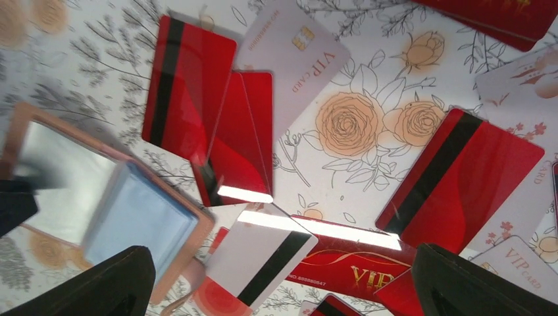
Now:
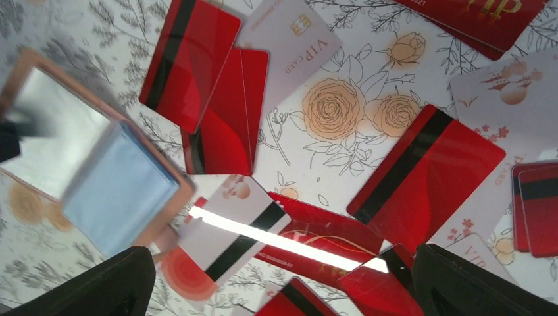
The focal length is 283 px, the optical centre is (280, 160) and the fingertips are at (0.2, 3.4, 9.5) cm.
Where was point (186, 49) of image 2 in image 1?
[182, 78]
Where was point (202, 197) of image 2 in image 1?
[223, 227]
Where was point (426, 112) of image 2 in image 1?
[451, 117]
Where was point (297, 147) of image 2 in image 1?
[316, 168]
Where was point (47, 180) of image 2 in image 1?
[64, 228]
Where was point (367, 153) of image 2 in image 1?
[391, 166]
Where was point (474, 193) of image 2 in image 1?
[511, 195]
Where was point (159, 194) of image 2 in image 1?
[179, 229]
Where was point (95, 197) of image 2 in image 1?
[115, 240]
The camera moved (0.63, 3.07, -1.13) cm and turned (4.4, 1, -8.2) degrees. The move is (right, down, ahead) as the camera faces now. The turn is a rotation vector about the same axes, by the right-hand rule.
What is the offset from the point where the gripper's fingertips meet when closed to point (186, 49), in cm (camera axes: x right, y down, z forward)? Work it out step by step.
Match in image 1: (182, 78)
Lens distortion: small
With the camera's turn undone = (182, 78) rotated by (-4.4, -1, 8.2) degrees = (190, 87)
Disparity in y = 87 − 49 = 38 px
Pixels from centre = 87 − 160 = -73 px
Depth = (focal length × move down − pixels from centre × move ahead) ÷ disparity = (283 × 3.07 − (-73) × (-1.13)) ÷ 38 = (868.81 − 82.49) ÷ 38 = 786.32 ÷ 38 = 20.7 cm
Right of the camera = (x − centre x) × depth ÷ focal length = (186 − 280) × 20.7 ÷ 283 = -6.9 cm
Down from the camera = (y − centre y) × depth ÷ focal length = (49 − 160) × 20.7 ÷ 283 = -8.1 cm
From the fingertips = (right, down, depth) − fingertips = (-6.9, -8.1, 20.7) − (0.2, 3.4, 9.5) = (-7.1, -11.5, 11.2) cm
Between the fingers? no
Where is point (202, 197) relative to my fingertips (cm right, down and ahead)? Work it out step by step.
Match in image 1: (223, 227)
Lens distortion: small
With the camera's turn undone = (223, 227) rotated by (-4.4, -1, 8.2) degrees = (206, 241)
Disparity in y = 241 − 197 = 44 px
Pixels from centre = 241 − 160 = 81 px
Depth = (focal length × move down − pixels from centre × move ahead) ÷ disparity = (283 × 3.07 − 81 × (-1.13)) ÷ 44 = (868.81 − (-91.53)) ÷ 44 = 960.34 ÷ 44 = 21.8 cm
Right of the camera = (x − centre x) × depth ÷ focal length = (202 − 280) × 21.8 ÷ 283 = -6.0 cm
Down from the camera = (y − centre y) × depth ÷ focal length = (197 − 160) × 21.8 ÷ 283 = 2.9 cm
From the fingertips = (right, down, depth) − fingertips = (-6.0, 2.9, 21.8) − (0.2, 3.4, 9.5) = (-6.2, -0.5, 12.3) cm
Between the fingers? no
